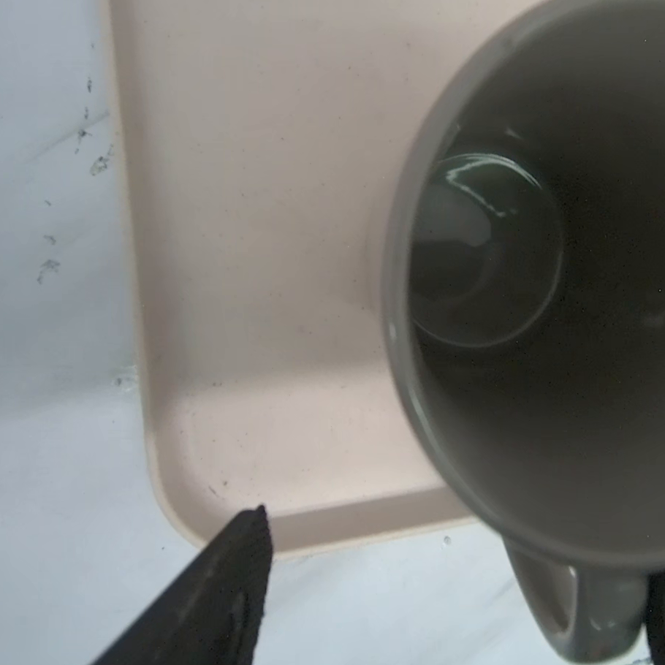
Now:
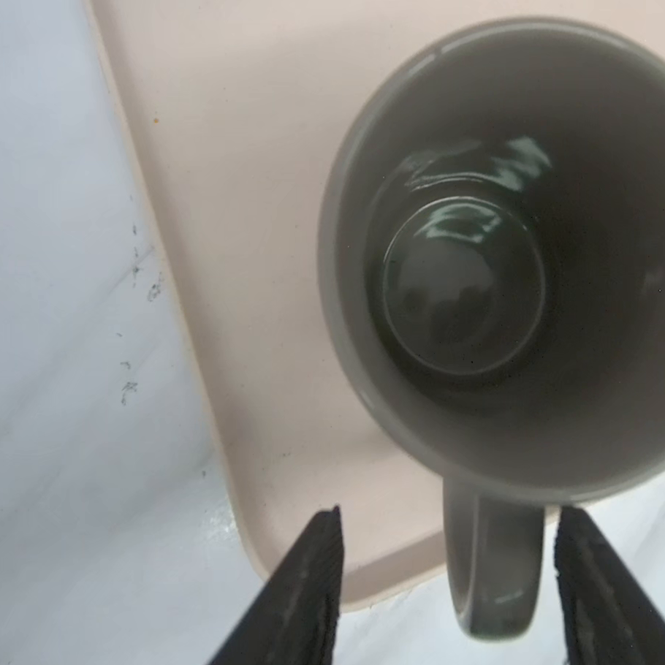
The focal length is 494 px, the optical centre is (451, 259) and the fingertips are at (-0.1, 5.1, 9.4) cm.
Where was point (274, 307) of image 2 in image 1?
[238, 223]
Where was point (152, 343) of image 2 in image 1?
[86, 223]
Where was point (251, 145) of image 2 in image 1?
[250, 26]
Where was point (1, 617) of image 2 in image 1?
out of view
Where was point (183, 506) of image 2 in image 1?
[89, 409]
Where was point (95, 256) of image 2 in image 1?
[35, 100]
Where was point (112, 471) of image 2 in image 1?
[11, 353]
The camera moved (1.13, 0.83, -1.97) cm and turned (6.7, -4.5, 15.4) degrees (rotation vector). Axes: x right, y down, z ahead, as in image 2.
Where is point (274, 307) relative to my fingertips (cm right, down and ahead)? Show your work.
Match in image 1: (238, 223)
Lens distortion: small, but non-square pixels can throw off triangulation
Depth by eye ~ 18.8 cm
Right of the camera = (x - centre x) * depth / focal length = (274 - 451) * 18.8 / 494 = -6.7 cm
Down from the camera = (y - centre y) * depth / focal length = (307 - 259) * 18.8 / 494 = 1.8 cm
Offset = (right, down, depth) - fingertips = (-6.7, 1.8, 18.8) - (-0.1, 5.1, 9.4) = (-6.6, -3.3, 9.4) cm
Between the fingers? no
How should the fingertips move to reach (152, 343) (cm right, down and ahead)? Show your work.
Match in image 1: (86, 223)
Lens distortion: small, but non-square pixels can throw off triangulation
Depth by eye ~ 18.4 cm
Right of the camera ~ -11.2 cm
Down from the camera ~ 2.9 cm
Offset = (right, down, depth) - fingertips = (-11.2, 2.9, 18.4) - (-0.1, 5.1, 9.4) = (-11.1, -2.2, 9.0) cm
Between the fingers? no
